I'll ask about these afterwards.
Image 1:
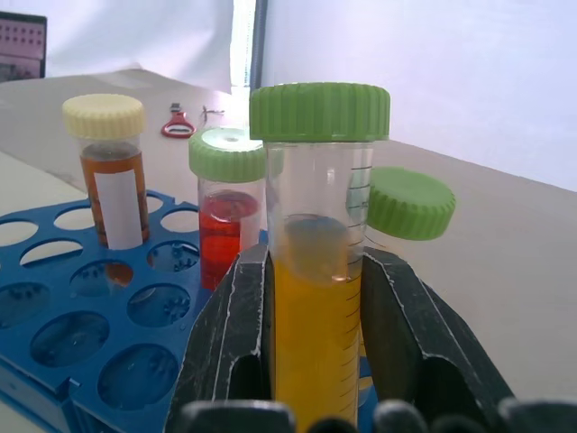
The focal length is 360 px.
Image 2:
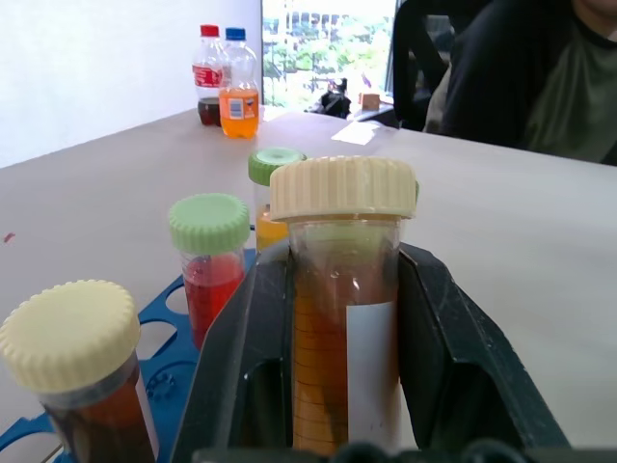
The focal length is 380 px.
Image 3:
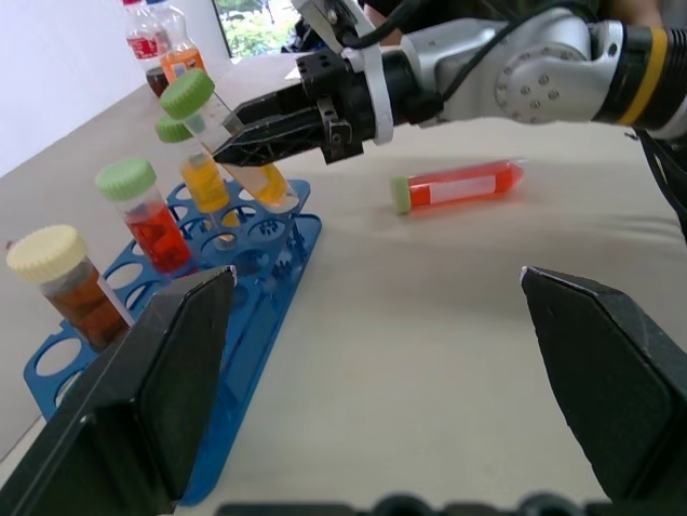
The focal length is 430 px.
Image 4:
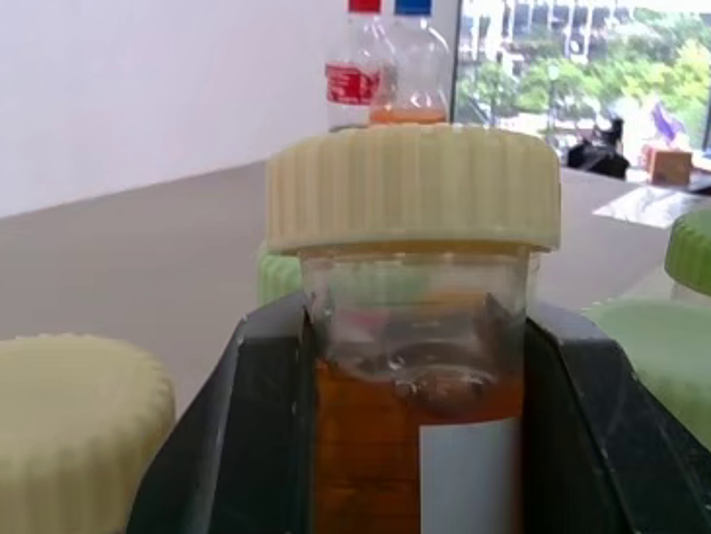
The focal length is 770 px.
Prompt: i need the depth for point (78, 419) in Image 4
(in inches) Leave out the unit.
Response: 3.4

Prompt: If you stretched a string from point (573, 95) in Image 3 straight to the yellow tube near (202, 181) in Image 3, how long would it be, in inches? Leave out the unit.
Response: 10.2

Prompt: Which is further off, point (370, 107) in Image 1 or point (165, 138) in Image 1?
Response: point (165, 138) in Image 1

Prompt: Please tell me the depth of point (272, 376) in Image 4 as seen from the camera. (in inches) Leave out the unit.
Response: 3.1

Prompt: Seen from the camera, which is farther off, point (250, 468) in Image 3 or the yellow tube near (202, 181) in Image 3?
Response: yellow tube near (202, 181) in Image 3

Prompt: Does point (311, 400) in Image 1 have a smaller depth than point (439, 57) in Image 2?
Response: yes

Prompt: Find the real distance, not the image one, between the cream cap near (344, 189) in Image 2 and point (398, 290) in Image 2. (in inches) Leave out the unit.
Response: 1.1

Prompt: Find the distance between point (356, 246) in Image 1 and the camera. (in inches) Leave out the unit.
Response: 3.4

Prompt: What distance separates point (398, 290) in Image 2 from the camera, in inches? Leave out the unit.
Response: 3.3

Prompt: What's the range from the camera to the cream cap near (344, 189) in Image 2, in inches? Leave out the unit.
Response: 2.9

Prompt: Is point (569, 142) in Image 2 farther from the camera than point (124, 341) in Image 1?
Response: yes

